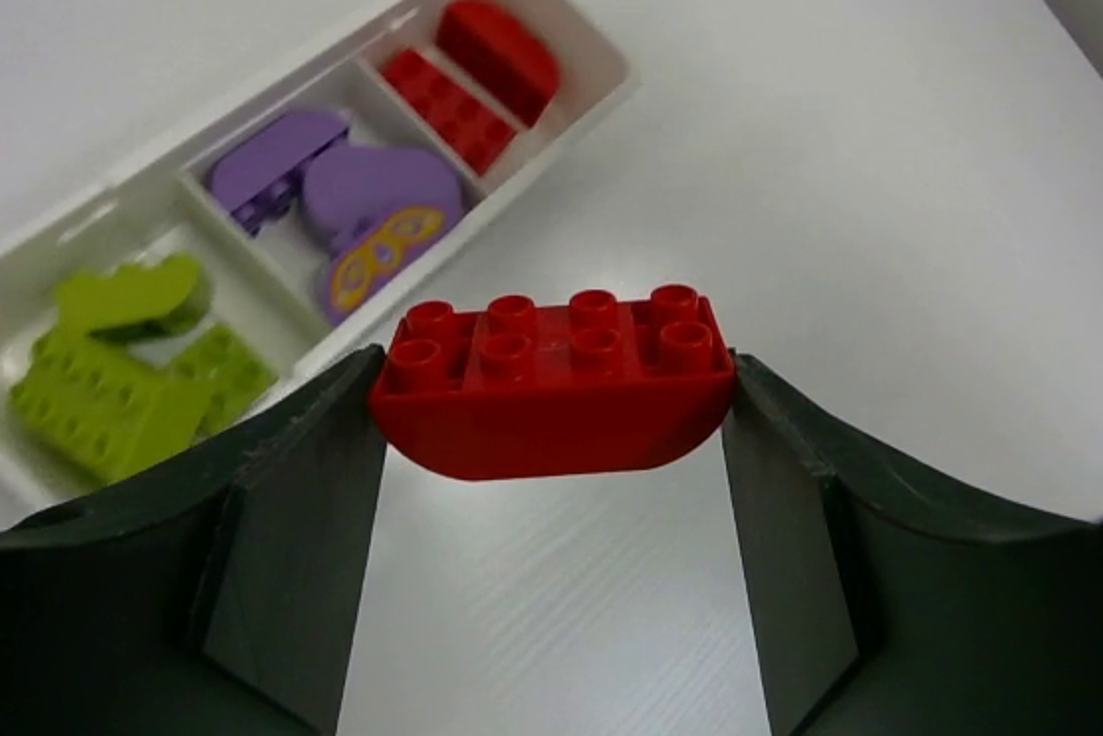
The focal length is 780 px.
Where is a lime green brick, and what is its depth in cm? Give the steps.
Position in the image: (118, 413)
Endpoints: (82, 466), (127, 354)
Size in pixels = √((127 − 82)² + (466 − 354)²) = 121 px
Physical size ≈ 3.6 cm
Distance = focal length × physical size ÷ size in pixels = 780 × 3.6 ÷ 121 = 23.2 cm
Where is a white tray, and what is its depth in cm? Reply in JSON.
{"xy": [149, 209], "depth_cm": 29.1}
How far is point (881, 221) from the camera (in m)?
0.455
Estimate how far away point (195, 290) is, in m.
0.286
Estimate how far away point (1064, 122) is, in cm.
54.3
